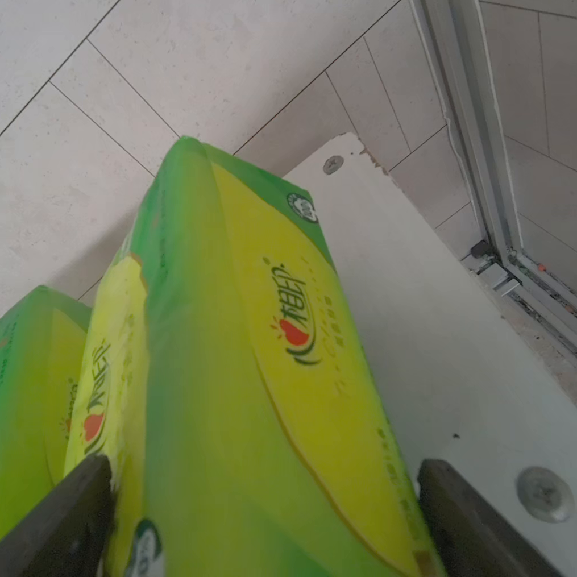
Which way should you move, and how far in each direction, so you point directly at the end green pack at (265,338), in m? Use a full sentence. Lining the jaws up with the end green pack at (265,338) requires a translation of 0.000 metres to the right and 0.031 metres up.
Forward gap along the gripper's pointing direction between gripper tips and the end green pack at (265,338), in m? Use a full sentence. Projected onto the approach axis, the distance from the fingertips to the end green pack at (265,338) comes to 0.010 metres.
